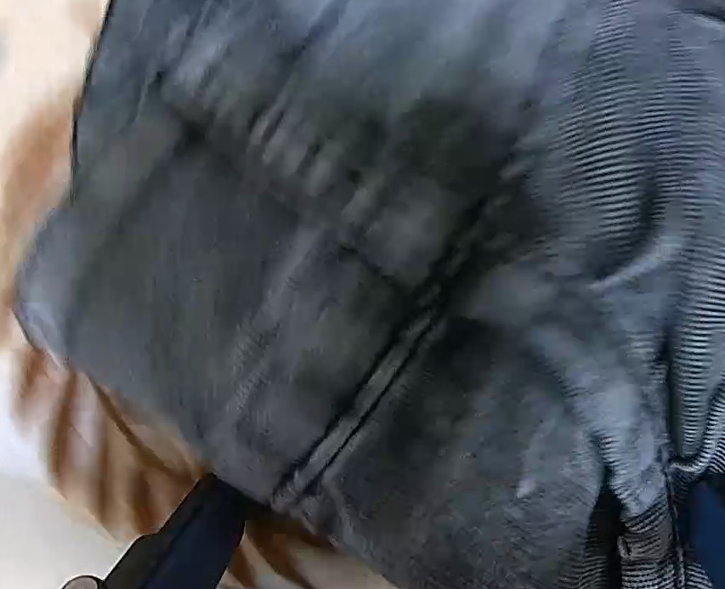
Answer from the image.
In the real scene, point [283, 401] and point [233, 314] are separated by 1.9 cm, point to point.
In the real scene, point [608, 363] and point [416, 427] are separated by 3.6 cm, point to point.
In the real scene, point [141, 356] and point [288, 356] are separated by 3.2 cm, point to point.
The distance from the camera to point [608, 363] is 8.3 cm.
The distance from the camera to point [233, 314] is 9.5 cm.
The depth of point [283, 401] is 9.2 cm.
